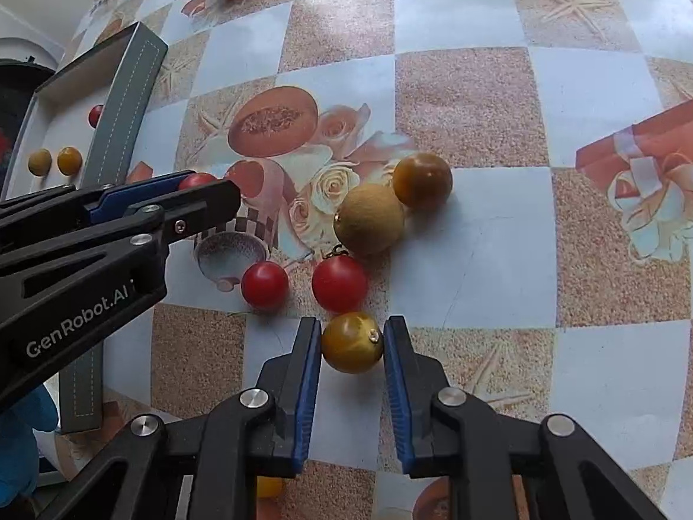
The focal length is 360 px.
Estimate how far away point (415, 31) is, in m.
0.162
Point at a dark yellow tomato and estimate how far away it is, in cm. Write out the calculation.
Position in the image: (421, 180)
Edges: (401, 159), (444, 202)
Apparent size = sqrt((444 - 401)^2 + (202 - 159)^2) = 61 px
True size: about 2.2 cm
Depth = focal length * true size / apparent size = 360 * 2.2 / 61 = 13.0 cm
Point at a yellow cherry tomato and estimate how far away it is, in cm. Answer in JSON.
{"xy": [353, 342], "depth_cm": 11.4}
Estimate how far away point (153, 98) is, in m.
0.221
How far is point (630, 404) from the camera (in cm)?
10.0
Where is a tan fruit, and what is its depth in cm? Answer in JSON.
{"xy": [370, 220], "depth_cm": 12.6}
